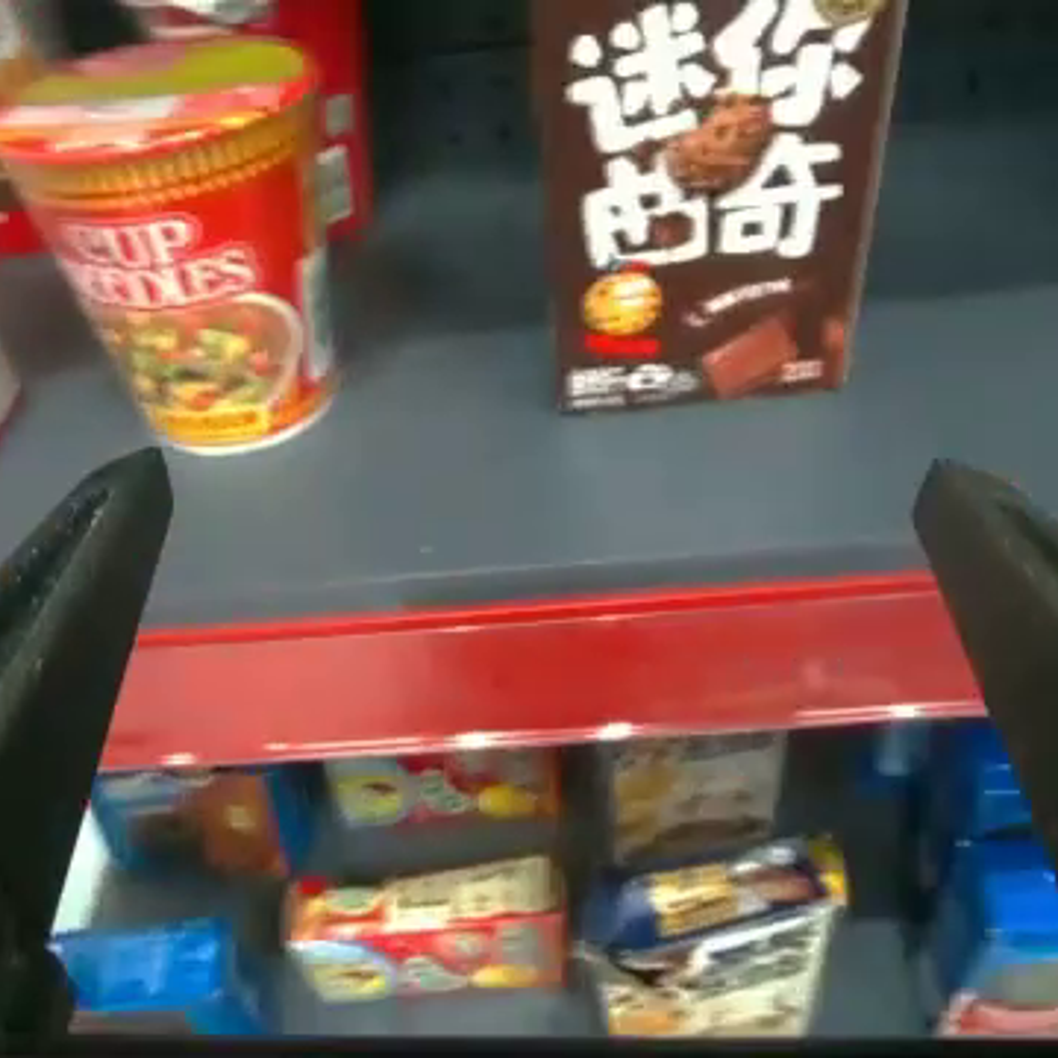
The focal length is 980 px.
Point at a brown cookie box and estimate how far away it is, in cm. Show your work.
Position in the image: (721, 192)
Endpoints: (548, 207), (874, 207)
Span in pixels = 874 - 548 = 326 px
True span ≈ 9.2 cm
Distance from the camera = focal length × true span / span in pixels = 980 × 9.2 / 326 = 27.7 cm
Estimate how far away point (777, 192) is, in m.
0.27
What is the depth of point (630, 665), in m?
0.25
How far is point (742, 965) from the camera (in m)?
0.46
